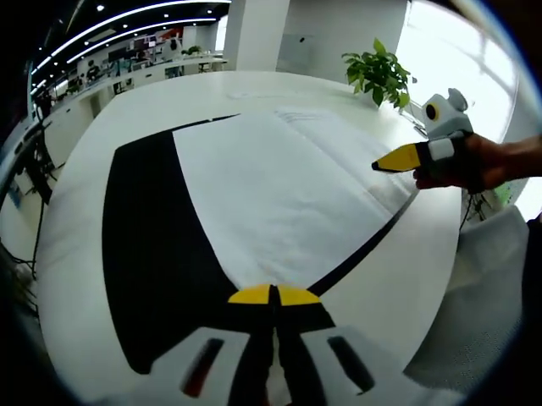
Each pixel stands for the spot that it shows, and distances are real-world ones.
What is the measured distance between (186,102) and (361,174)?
0.42 m

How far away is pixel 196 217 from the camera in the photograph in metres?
0.15

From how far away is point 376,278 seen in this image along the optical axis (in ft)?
0.45

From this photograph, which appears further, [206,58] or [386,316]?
[206,58]

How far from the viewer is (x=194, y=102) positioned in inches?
14.11

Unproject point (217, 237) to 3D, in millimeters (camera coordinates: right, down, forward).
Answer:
(-47, 28, 143)

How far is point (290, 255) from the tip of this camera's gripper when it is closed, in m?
0.03

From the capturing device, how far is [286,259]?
0.451 ft

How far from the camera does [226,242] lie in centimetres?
14.1

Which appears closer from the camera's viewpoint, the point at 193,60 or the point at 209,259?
the point at 209,259

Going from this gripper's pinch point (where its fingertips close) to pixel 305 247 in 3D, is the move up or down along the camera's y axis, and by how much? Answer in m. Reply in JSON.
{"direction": "up", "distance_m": 0.021}

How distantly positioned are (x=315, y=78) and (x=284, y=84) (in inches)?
24.38

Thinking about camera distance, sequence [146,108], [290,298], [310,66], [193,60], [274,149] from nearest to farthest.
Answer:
[290,298] < [274,149] < [146,108] < [193,60] < [310,66]

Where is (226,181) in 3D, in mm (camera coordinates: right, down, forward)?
(-50, -24, 186)

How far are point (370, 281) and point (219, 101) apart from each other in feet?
1.48

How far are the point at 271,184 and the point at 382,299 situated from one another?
0.535 feet

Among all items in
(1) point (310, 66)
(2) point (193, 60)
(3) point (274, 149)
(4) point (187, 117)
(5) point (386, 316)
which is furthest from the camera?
(1) point (310, 66)

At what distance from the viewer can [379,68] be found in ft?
1.84

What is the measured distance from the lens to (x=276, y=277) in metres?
0.13

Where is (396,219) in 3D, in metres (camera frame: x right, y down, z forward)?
(0.162, 0.021, 0.193)

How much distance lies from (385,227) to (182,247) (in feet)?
0.70

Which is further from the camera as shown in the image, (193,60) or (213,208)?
(193,60)

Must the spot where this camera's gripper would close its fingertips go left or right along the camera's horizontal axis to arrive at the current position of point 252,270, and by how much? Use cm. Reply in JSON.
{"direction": "left", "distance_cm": 1.9}

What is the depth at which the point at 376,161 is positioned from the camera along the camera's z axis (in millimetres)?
166

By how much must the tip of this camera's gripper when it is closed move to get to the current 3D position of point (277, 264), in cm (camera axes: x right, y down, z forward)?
(0.0, -1.1, 1.8)

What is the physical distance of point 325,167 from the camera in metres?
0.22

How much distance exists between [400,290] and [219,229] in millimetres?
187
